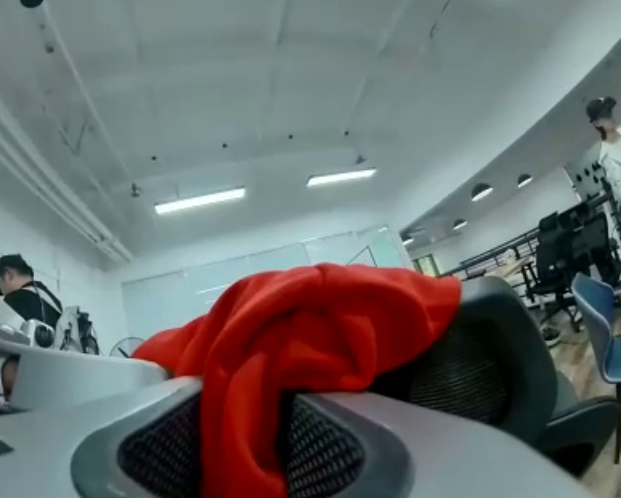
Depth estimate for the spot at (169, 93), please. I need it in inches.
Around 86.4 in.

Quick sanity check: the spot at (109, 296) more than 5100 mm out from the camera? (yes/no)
No

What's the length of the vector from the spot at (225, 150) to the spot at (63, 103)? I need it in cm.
Somewhere around 231.3 cm.

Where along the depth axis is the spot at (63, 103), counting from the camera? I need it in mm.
The depth is 1494 mm.

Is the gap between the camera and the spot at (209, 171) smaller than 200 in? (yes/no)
Yes

